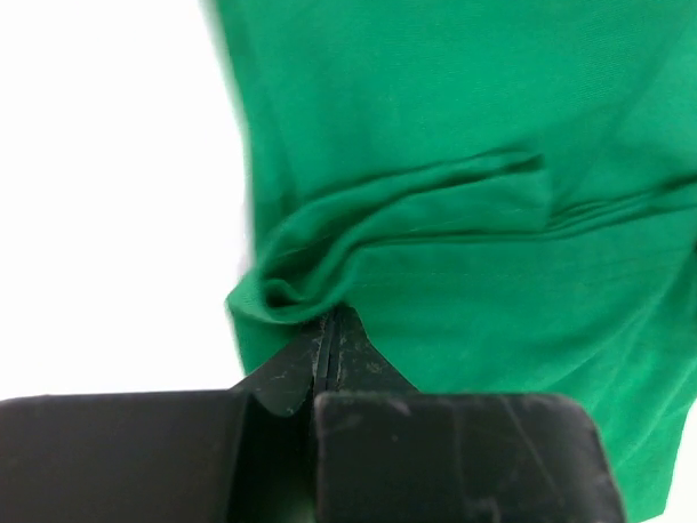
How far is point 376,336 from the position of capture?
0.159m

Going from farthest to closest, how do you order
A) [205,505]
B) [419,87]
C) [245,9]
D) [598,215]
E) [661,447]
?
[661,447], [598,215], [419,87], [245,9], [205,505]

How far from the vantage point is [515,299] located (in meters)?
0.170

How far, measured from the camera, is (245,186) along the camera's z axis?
12.8 centimetres

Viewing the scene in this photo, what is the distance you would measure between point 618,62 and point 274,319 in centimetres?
13.9

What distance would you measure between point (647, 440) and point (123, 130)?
0.269 m

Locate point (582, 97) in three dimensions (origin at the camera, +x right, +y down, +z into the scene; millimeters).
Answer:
(77, -54, 145)

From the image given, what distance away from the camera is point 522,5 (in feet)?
0.420

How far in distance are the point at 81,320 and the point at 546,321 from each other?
163 mm

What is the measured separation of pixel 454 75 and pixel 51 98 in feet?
0.350

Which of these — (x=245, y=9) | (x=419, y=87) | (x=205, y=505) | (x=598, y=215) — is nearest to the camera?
(x=205, y=505)

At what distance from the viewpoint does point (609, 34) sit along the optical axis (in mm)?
138

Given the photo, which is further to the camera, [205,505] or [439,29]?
[439,29]

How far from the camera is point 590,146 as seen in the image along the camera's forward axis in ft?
0.502

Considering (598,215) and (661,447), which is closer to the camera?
(598,215)

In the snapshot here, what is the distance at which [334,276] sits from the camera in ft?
0.479

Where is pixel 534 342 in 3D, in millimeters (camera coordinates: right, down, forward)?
(75, 33, 178)

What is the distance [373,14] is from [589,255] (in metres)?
0.119

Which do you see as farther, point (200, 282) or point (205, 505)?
point (200, 282)

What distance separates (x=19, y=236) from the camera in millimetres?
115

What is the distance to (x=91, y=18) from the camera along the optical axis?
0.102 meters

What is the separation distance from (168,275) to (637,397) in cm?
21.7

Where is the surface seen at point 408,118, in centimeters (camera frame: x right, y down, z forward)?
(1.8, -4.3, 13.4)
